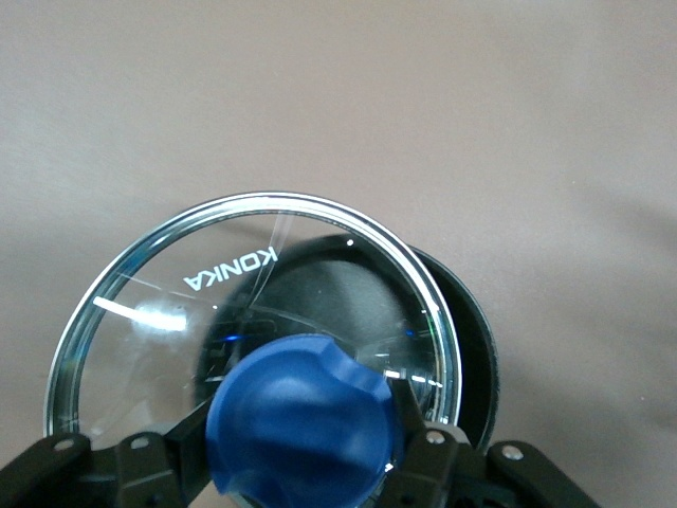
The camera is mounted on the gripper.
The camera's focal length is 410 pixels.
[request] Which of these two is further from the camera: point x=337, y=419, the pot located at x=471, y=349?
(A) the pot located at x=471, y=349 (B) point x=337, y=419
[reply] A
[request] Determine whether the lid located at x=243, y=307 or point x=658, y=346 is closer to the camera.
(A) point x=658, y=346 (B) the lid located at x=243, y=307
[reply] B
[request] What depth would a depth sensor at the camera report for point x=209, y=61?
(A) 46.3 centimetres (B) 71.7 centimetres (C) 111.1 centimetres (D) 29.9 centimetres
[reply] D
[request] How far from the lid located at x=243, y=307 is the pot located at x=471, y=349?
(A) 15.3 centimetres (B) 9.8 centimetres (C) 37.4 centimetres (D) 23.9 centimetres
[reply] A
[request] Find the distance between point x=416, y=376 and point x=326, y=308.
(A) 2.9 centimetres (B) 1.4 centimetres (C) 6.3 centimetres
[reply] C
